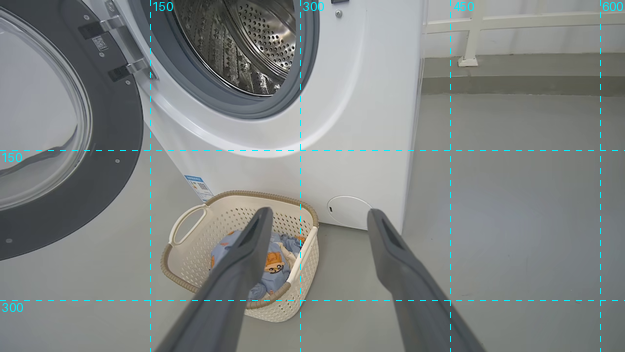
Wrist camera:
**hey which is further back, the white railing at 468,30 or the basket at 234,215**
The white railing.

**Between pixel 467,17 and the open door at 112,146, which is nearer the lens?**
The open door at 112,146.

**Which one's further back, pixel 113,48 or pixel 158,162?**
Pixel 158,162.

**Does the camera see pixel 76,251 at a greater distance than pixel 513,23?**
No.

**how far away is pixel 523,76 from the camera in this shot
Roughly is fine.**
80cm.

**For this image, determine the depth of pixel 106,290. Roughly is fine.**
56cm.

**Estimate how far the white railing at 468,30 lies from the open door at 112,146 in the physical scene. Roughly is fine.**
112cm.

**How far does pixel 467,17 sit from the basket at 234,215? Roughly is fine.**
103cm.

